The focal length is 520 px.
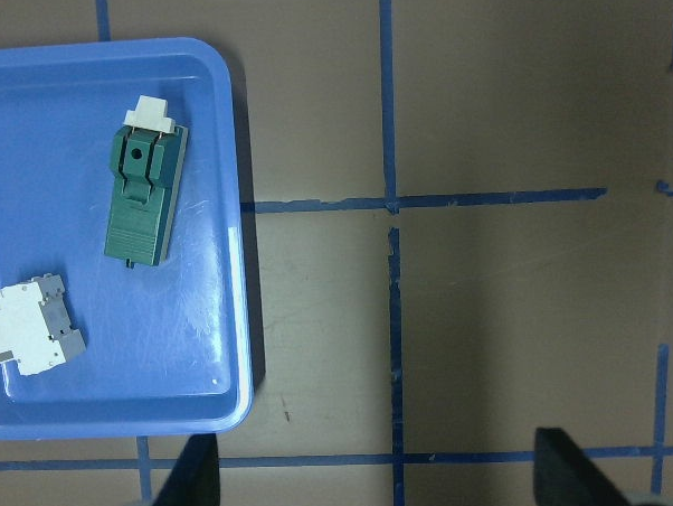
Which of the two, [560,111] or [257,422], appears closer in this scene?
[560,111]

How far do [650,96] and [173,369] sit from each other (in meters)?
0.483

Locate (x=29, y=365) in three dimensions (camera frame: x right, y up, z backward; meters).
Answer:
(-0.265, -0.097, -0.443)

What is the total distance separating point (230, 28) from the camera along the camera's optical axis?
44.1 cm

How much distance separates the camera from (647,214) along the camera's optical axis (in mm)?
456

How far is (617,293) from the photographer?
465mm

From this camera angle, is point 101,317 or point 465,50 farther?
point 101,317

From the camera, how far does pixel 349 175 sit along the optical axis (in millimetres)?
455

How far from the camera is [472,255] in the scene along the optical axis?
462 mm

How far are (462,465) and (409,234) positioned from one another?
22.3cm

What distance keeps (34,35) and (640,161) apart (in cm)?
53.4

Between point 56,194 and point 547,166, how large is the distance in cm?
43.2

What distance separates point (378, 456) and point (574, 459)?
1.276 feet

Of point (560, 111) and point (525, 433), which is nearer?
point (560, 111)

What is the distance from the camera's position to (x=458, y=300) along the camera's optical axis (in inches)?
18.39

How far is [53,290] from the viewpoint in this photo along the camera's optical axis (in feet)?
1.489

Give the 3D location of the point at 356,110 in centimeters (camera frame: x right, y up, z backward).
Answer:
(1.7, 12.3, -44.8)

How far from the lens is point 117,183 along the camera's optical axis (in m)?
0.425

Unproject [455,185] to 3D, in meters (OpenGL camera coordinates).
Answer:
(0.104, 0.059, -0.455)

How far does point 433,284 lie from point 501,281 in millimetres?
61

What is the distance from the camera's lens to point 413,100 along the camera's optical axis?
44.6 cm
